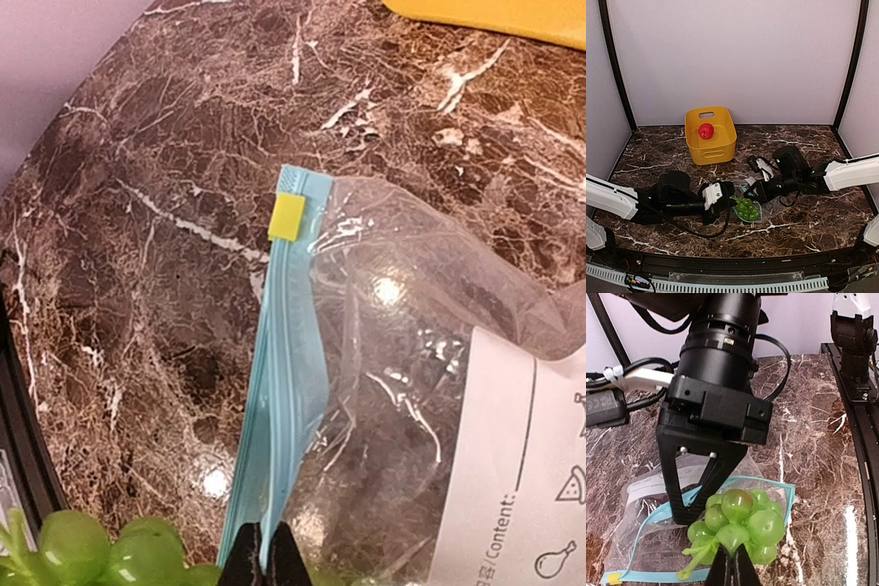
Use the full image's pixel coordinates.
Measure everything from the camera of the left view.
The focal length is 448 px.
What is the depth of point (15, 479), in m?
0.318
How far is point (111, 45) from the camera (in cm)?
50.3
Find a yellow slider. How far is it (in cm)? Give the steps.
Pixel: (286, 218)
Edge pixels: (281, 239), (292, 195)
Apparent size = √((292 - 281)² + (239 - 195)²) = 45 px
Actual size ≈ 1.4 cm
Distance = focal length · actual size / apparent size = 448 · 1.4 / 45 = 13.9 cm
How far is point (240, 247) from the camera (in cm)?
25.8
